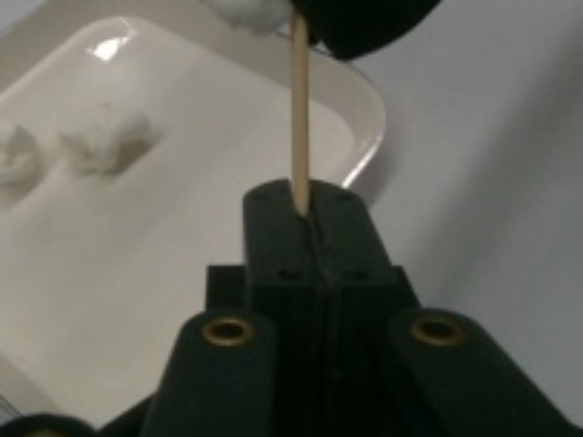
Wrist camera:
Compute the depth of the point at (358, 375) in camera coordinates. A rough figure will do. 8 cm
Between the point at (64, 181) and the point at (278, 49), what's the distance? A rough figure will do. 9 cm
Next, the distance between the point at (138, 178) and the point at (310, 278). A rough figure will do. 14 cm
Is the point at (310, 278) at less than 20 cm from the camera? Return a boolean. true
